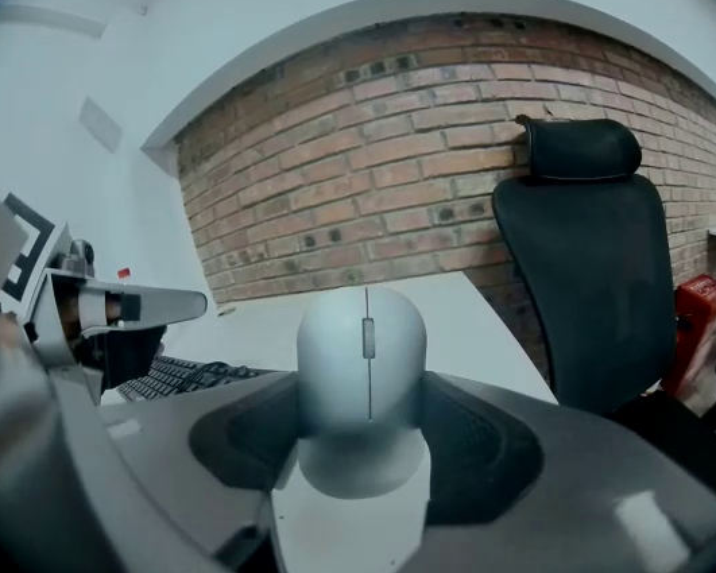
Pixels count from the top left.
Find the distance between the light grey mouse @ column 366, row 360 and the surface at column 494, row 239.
Around 19.9 inches, point to point.
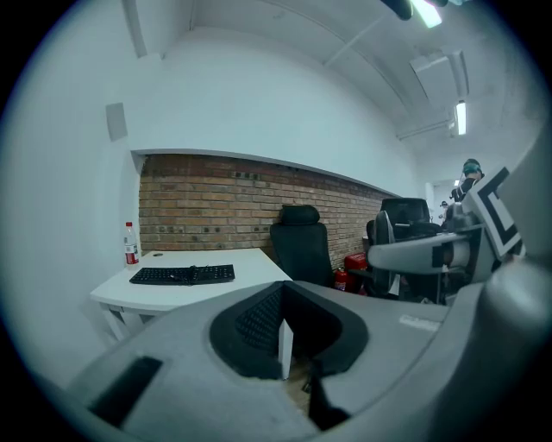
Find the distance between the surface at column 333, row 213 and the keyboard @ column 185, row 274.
Around 51.5 inches, point to point.
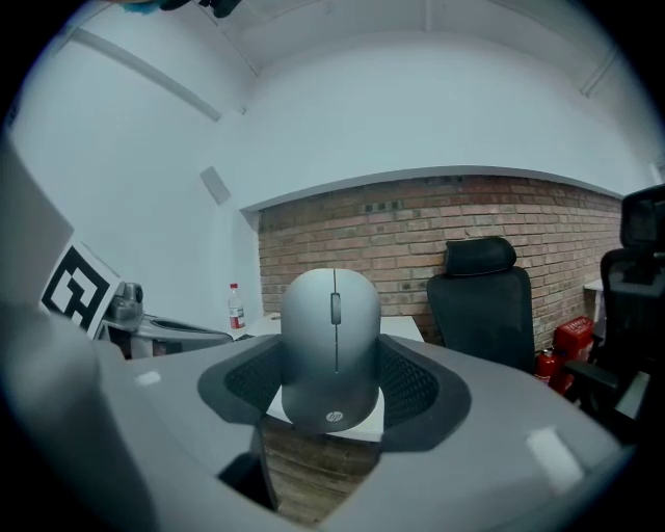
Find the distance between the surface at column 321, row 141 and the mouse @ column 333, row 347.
Around 36.1 inches, point to point.
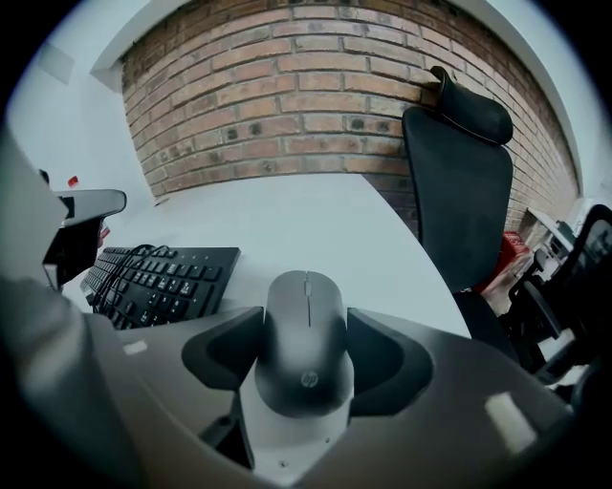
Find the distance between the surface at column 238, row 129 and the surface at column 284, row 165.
Around 7.0 inches, point to point.
